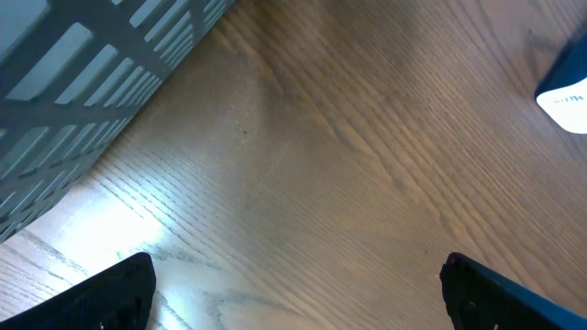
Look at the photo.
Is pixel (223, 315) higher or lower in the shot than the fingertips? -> lower
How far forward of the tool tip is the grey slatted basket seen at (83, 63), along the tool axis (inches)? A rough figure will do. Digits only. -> 2
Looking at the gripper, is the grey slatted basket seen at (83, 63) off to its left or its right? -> left
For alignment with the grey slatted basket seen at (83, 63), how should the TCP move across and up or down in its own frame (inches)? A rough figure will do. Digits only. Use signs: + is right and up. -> (-3, 2)
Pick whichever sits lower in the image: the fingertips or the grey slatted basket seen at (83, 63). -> the fingertips
